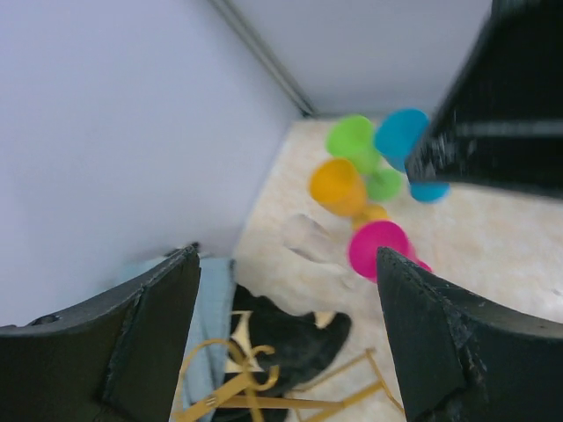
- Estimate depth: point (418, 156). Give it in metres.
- 0.148 meters.
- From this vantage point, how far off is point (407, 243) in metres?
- 0.437 meters.
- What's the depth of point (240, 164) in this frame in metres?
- 0.828 meters.
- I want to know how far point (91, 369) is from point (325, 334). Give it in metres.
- 0.538 meters.
